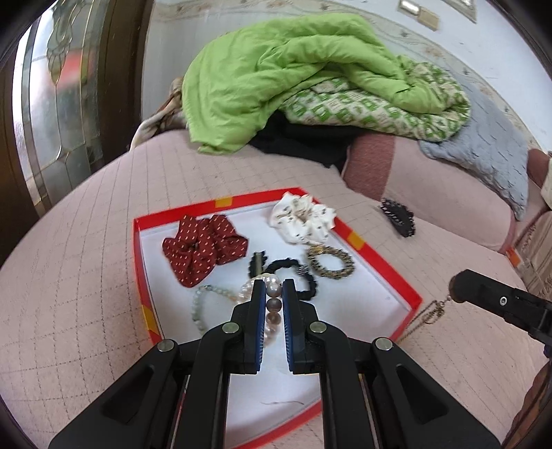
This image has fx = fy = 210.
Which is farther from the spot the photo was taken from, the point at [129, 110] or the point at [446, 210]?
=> The point at [129, 110]
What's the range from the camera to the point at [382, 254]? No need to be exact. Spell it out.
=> Thirty-two centimetres
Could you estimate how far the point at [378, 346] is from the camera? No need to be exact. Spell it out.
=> Six centimetres
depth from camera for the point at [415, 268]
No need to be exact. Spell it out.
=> Thirty-one centimetres
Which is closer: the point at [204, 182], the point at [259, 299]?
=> The point at [259, 299]
